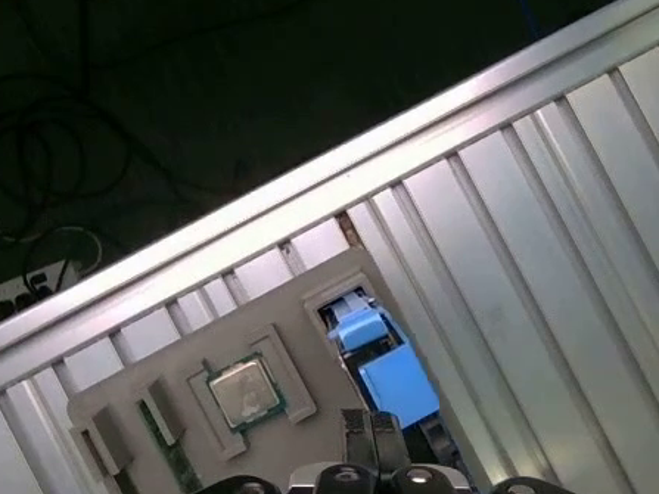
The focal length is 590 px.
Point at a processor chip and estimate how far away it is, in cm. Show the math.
Location: (242, 388)
Edge pixels: (231, 366), (258, 420)
Apparent span = sqrt((258 - 231)**2 + (420 - 366)**2) = 60 px
Actual span ~ 3.6 cm
Depth = focal length * actual span / apparent span = 590 * 3.6 / 60 = 35.4 cm
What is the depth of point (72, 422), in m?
0.348
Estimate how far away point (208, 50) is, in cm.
119.4
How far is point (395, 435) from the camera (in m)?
0.139
